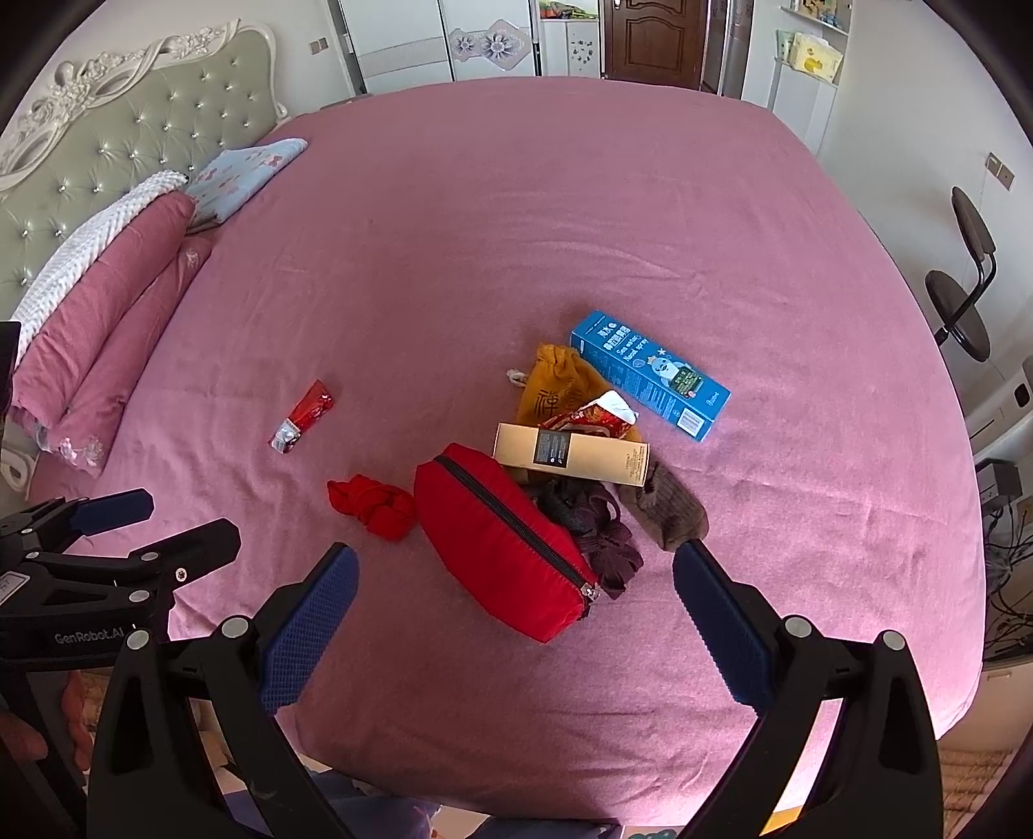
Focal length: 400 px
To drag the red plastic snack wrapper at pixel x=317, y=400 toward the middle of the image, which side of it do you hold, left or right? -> right
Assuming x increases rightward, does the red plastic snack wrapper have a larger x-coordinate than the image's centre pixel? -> no
